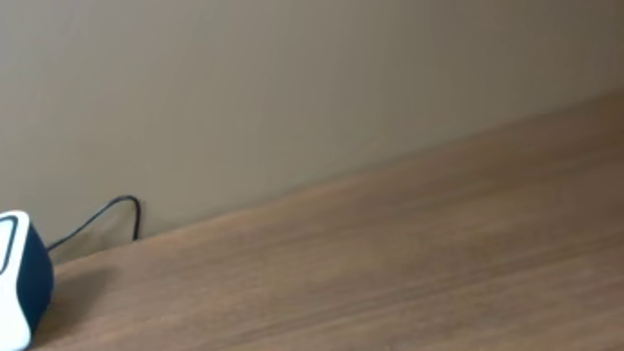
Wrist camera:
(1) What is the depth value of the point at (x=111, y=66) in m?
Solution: 0.569 m
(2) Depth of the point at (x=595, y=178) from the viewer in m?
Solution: 0.504 m
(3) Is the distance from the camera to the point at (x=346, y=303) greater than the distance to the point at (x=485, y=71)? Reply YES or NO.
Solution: NO
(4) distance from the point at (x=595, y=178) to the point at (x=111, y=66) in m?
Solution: 0.451 m
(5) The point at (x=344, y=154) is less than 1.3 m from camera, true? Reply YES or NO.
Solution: YES
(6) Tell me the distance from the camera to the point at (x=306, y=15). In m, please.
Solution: 0.578 m
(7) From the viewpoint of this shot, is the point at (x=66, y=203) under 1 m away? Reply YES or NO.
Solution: YES
